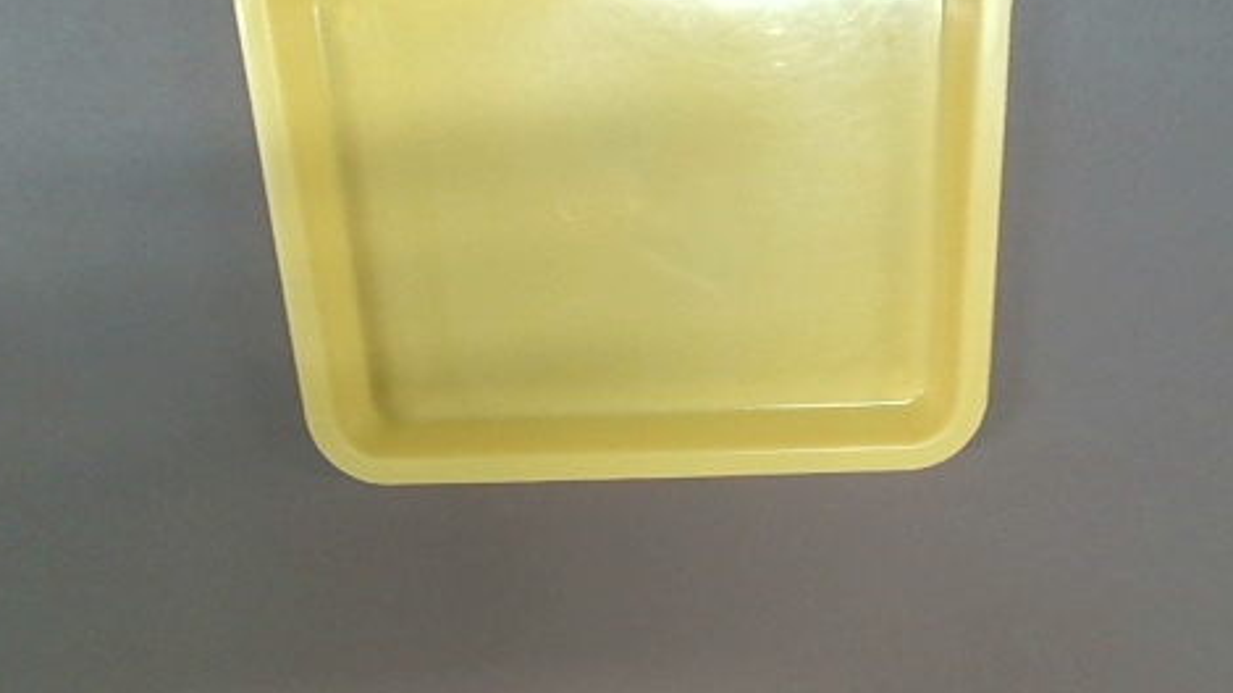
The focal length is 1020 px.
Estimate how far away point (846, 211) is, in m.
0.485
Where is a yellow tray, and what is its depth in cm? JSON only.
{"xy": [636, 169], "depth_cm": 48.0}
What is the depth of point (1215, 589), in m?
0.547
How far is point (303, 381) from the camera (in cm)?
48.9
